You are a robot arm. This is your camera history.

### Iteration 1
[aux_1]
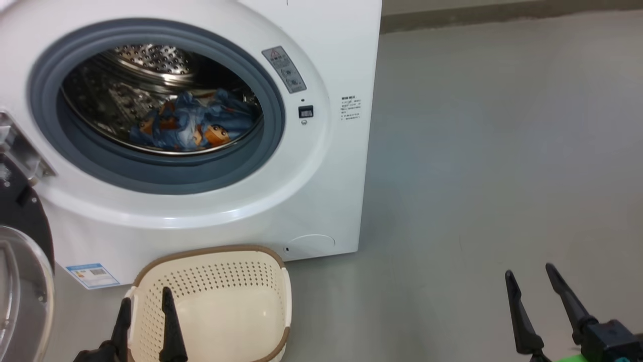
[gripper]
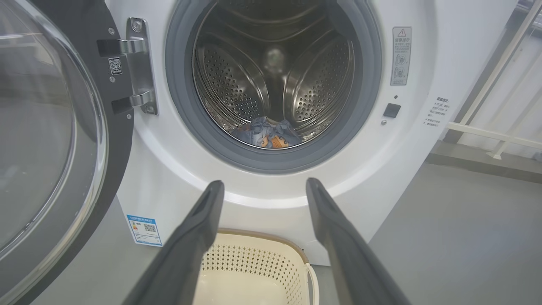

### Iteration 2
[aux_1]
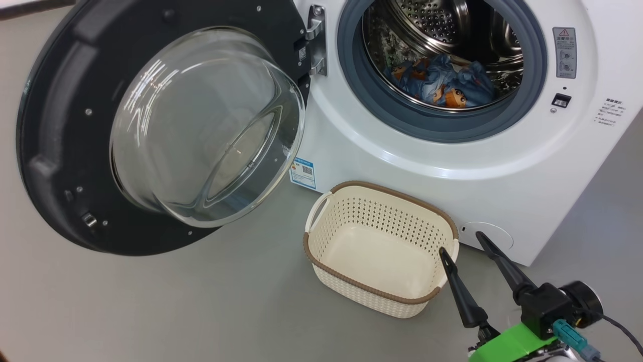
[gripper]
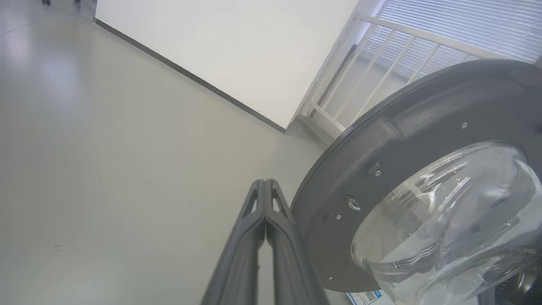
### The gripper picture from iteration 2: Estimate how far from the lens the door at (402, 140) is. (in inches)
7.0in

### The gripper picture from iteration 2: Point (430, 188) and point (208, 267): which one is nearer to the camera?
point (430, 188)

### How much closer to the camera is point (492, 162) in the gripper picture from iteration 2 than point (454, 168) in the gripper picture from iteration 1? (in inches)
35.8in

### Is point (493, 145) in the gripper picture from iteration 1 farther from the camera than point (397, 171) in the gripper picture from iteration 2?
yes

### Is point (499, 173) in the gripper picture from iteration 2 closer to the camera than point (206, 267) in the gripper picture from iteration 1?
yes

